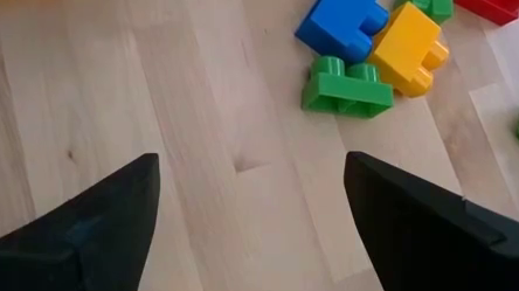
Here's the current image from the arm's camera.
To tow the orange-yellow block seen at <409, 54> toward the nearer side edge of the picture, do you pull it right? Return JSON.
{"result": "yes"}
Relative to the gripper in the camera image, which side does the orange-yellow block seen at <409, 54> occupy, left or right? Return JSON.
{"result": "right"}
